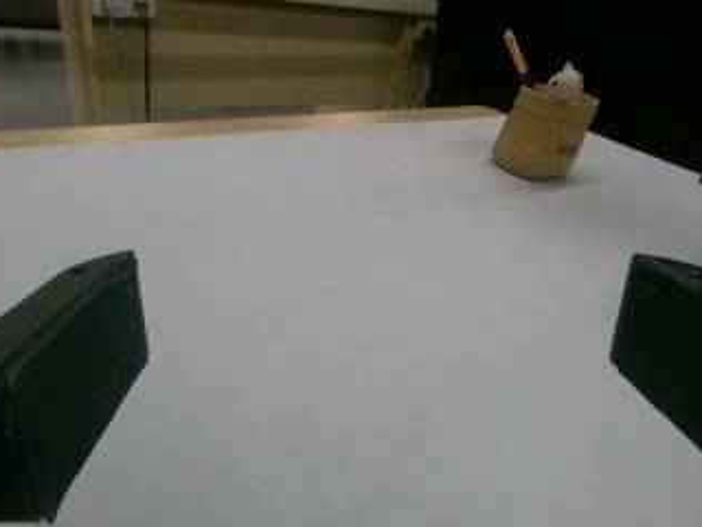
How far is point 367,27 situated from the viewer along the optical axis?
1756mm

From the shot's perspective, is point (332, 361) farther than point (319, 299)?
No

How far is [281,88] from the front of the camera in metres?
1.715

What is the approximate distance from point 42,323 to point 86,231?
0.793ft

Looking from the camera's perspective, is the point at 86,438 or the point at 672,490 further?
the point at 672,490

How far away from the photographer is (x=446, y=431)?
7.83 inches

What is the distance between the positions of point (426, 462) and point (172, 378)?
0.109 meters

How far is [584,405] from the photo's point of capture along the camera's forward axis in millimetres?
226

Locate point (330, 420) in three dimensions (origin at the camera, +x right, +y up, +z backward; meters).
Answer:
(-0.009, -0.064, -0.194)

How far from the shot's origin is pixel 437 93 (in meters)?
1.589

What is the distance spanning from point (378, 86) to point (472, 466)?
1.905 metres

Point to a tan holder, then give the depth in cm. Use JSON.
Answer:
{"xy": [542, 137], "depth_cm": 45.0}

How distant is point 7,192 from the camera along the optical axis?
294mm

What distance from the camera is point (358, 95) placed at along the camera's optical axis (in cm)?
189.2

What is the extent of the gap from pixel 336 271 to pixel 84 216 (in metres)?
0.161

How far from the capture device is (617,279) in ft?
1.089

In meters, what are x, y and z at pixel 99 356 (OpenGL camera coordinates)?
(-0.040, -0.015, -0.074)

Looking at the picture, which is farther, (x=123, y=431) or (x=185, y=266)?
(x=185, y=266)
